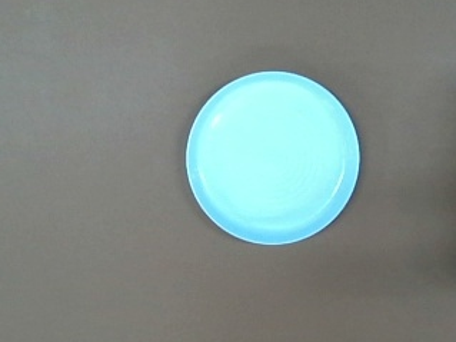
> Give your best guess for how wide the blue plate at (272, 156) is. Use mm. Tell me briefly.
roughly 186 mm
